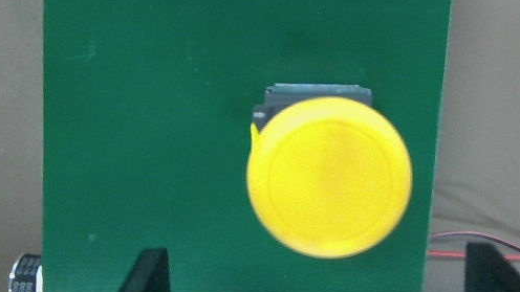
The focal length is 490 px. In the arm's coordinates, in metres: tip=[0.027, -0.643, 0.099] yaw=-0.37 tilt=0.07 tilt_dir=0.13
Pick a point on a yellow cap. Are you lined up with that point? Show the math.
Yellow cap: pixel (328, 175)
Going straight down, the gripper lands at: (304, 225)
Error right in the image ≈ 0.002 m
Error up in the image ≈ 0.032 m
Image right, in the arm's axes = (cos(yaw), sin(yaw)) = (cos(-0.37), sin(-0.37)) = (0.932, -0.362)
Image up, in the arm's axes = (-sin(yaw), cos(yaw)) = (0.362, 0.932)
Move = error right × image right + error up × image up = 0.002 × (0.932, -0.362) + 0.032 × (0.362, 0.932) = (0.013, 0.029) m
New position = tip + move = (0.027, -0.643) + (0.013, 0.029) = (0.040, -0.614) m
Distance to move = √(0.013² + 0.029²) = 0.032 m
Lined up (within 0.02 m)? 0.032 ≥ 0.02, so no
